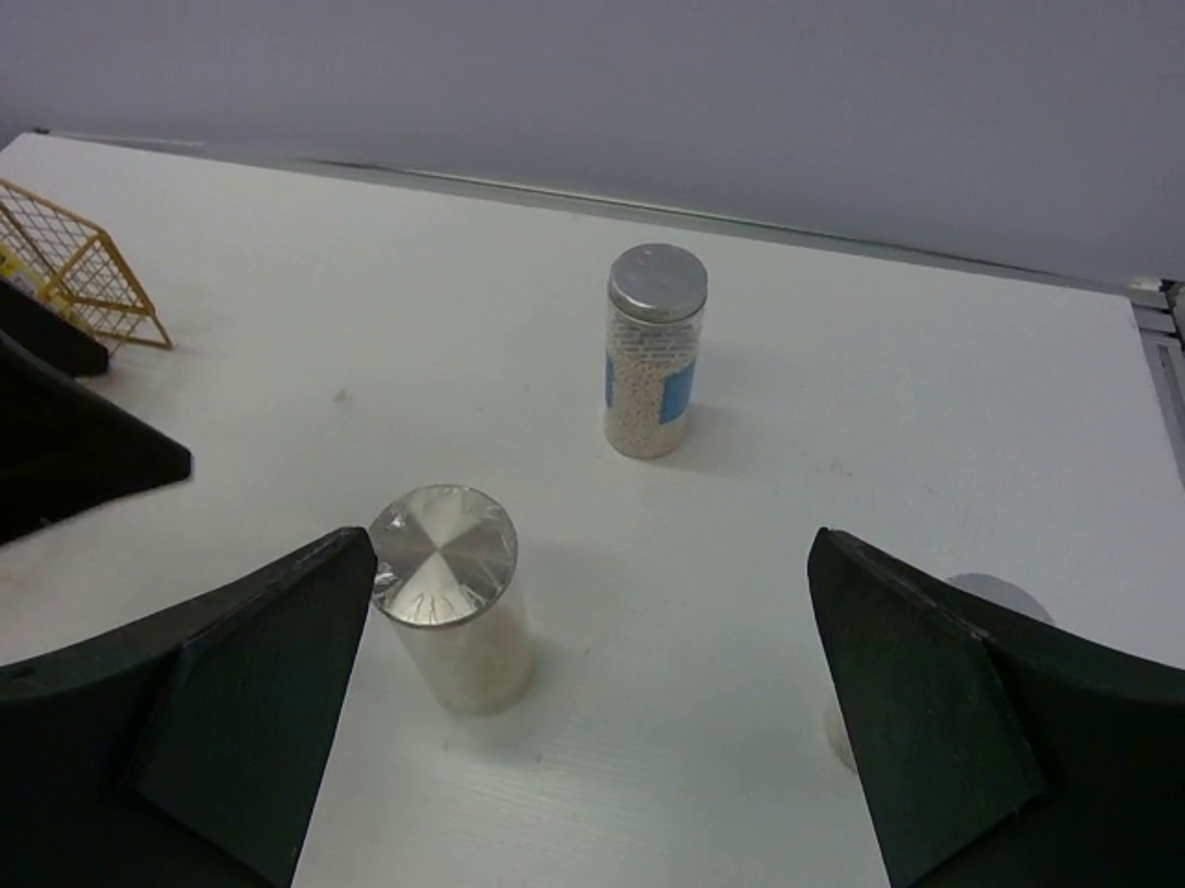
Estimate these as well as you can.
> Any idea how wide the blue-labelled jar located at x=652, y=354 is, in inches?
~2.2 inches
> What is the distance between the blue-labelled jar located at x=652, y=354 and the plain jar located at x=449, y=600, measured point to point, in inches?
~7.9 inches
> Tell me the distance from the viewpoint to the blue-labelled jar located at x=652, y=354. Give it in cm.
~43.3 centimeters
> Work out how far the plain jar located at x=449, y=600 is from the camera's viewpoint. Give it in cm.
~30.1 centimeters
